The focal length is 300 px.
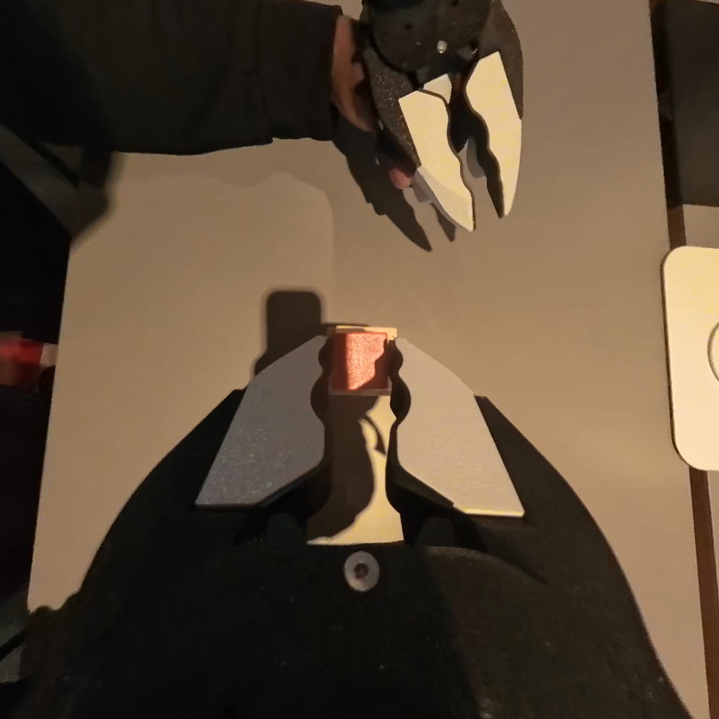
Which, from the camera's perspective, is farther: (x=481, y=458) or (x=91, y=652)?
(x=481, y=458)

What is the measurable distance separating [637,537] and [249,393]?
1.270 ft

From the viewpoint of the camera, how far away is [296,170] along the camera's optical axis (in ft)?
0.944

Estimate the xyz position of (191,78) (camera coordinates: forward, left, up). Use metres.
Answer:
(0.229, 0.128, 0.214)

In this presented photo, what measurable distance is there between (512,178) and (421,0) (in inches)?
4.50

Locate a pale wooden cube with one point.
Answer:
(350,331)

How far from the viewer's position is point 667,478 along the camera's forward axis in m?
0.294

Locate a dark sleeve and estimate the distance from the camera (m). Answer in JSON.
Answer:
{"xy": [155, 78], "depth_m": 0.226}

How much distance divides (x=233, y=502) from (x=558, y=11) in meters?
0.554

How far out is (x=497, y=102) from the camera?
192 millimetres

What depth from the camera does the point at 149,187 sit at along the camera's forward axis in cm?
27.3

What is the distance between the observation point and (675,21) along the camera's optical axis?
1.145 ft

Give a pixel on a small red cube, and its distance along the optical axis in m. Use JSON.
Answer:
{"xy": [361, 361], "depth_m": 0.132}

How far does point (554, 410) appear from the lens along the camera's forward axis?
0.949ft

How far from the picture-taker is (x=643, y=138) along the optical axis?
1.080ft

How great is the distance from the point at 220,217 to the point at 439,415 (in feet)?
0.931

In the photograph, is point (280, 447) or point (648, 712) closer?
point (648, 712)

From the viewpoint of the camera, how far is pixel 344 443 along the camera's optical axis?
0.877ft

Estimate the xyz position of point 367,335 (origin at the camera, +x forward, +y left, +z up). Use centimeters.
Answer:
(13.2, -0.4, 1.1)

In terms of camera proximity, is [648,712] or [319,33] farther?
[319,33]
